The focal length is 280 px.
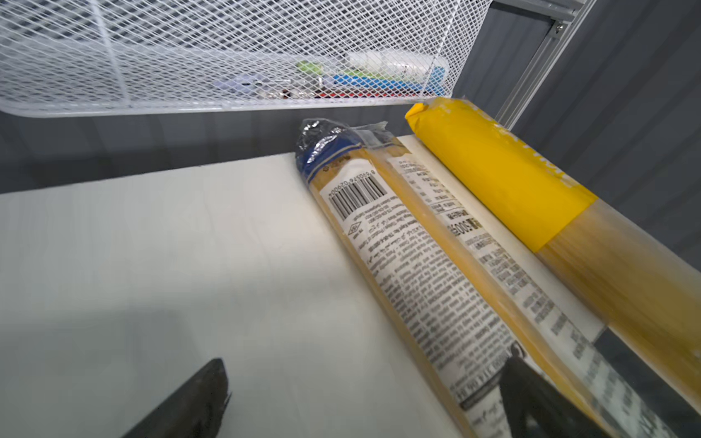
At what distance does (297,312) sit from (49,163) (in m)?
0.36

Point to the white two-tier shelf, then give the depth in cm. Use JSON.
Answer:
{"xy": [138, 245], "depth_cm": 14.1}

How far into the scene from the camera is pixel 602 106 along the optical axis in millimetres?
516

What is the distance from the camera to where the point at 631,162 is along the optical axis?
0.50 meters

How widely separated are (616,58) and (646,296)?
0.55 metres

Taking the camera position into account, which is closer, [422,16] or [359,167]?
[359,167]

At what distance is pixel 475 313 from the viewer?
0.408ft

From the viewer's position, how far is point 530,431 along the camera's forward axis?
80mm

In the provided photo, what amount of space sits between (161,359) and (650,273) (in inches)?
10.17

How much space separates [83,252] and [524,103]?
2.535ft

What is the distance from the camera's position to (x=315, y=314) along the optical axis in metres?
0.14

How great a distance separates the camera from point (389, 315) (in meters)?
0.14

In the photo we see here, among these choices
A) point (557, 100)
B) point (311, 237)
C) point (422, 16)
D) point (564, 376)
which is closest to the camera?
point (564, 376)

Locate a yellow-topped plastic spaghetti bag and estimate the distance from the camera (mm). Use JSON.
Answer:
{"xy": [504, 181], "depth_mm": 200}

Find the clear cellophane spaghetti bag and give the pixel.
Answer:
(418, 257)

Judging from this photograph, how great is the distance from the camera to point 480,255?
148 mm

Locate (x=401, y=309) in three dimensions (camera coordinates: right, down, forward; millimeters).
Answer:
(24, 40, 131)

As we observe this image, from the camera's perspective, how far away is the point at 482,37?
1.542 ft

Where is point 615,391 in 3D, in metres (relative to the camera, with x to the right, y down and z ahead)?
(0.114, 0.069, 0.115)
